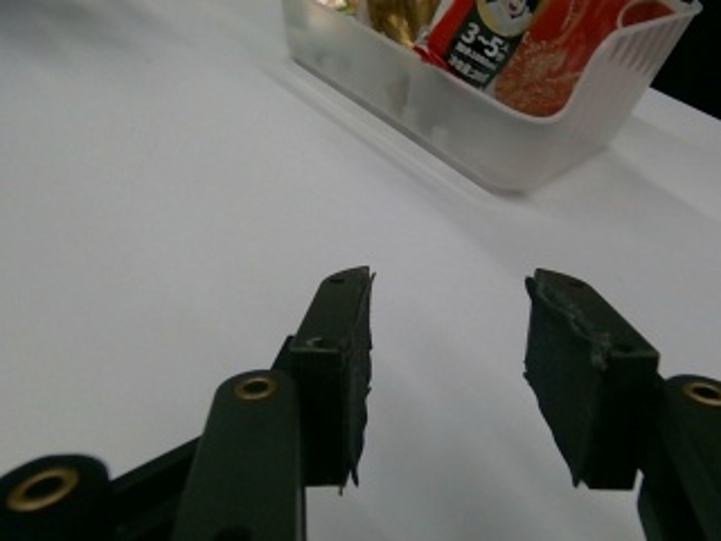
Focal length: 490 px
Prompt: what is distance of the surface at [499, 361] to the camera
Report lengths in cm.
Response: Looks like 19.0 cm.

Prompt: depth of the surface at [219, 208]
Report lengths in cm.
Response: It's about 24.1 cm away.

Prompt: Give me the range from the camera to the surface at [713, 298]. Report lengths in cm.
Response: Maybe 22.4 cm.

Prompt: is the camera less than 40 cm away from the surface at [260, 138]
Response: yes

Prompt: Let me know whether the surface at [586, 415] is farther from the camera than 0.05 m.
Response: yes

